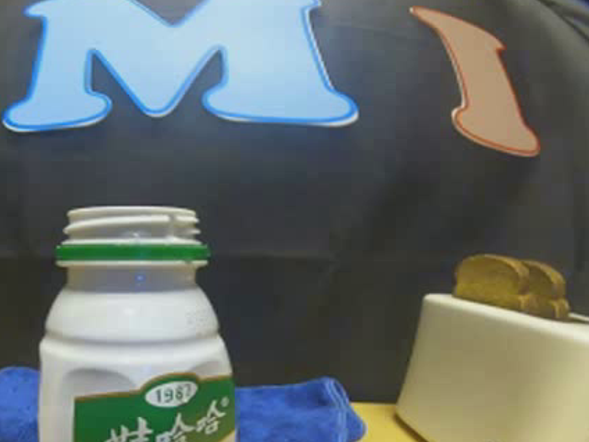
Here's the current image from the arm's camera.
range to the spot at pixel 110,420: 80 millimeters.
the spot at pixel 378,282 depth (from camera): 461 millimeters.
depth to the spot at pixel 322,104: 458 millimeters.
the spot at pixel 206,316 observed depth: 106 millimeters.
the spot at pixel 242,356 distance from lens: 434 millimeters.
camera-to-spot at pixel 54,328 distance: 89 millimeters.
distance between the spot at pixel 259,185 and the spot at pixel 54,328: 361 millimeters.
